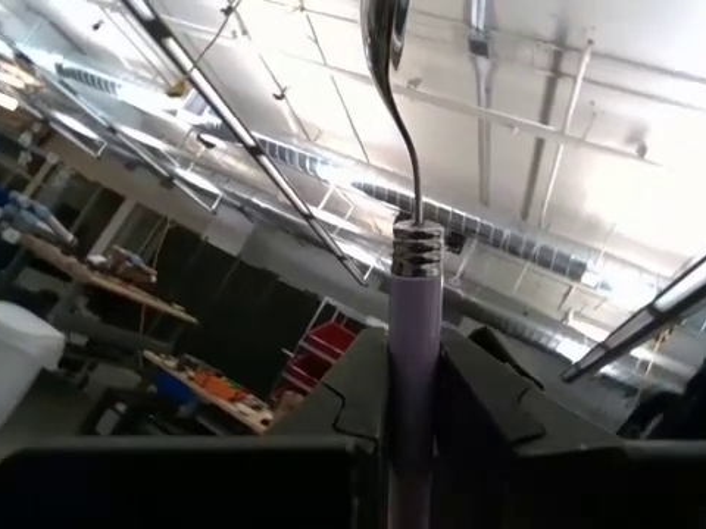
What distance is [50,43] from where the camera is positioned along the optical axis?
5.247m

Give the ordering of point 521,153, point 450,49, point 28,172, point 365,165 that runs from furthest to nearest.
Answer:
point 28,172 > point 365,165 > point 521,153 > point 450,49

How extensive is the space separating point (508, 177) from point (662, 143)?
1151 millimetres

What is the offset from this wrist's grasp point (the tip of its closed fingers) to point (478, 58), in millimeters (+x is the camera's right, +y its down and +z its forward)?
(733, -1246, 2689)

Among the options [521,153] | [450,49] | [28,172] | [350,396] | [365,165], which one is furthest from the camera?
[28,172]

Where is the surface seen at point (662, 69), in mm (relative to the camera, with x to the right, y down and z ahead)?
(1516, -954, 2257)

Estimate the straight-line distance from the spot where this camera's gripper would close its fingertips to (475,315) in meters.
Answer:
4.860

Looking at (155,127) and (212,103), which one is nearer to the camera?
(212,103)

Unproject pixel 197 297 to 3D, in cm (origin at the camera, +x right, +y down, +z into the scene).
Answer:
(-155.9, 33.5, 486.3)

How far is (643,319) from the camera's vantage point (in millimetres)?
2732

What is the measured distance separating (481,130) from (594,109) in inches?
31.63

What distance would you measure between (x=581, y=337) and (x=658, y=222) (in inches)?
60.28

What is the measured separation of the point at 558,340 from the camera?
4.474m

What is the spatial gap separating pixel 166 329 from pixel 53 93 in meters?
3.477

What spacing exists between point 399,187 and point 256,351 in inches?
81.16

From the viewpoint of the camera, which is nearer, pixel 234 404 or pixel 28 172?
pixel 234 404

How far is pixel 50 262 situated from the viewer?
334.1 cm

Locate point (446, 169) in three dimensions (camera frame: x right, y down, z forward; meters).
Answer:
(0.785, -0.793, 3.970)

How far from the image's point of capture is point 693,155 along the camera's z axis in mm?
2571

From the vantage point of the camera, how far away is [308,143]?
4.634m

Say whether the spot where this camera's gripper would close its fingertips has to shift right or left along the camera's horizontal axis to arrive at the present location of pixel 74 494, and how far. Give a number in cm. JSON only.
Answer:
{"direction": "left", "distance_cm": 3.5}

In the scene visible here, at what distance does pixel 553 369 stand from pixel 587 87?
3.043 metres

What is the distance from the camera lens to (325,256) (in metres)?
5.369

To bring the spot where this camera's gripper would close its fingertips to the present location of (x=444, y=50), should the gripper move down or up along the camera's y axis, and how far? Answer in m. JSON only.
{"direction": "up", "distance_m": 1.324}

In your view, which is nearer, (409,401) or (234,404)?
(409,401)

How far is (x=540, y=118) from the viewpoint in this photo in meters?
2.942

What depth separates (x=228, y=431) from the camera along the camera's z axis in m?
3.063
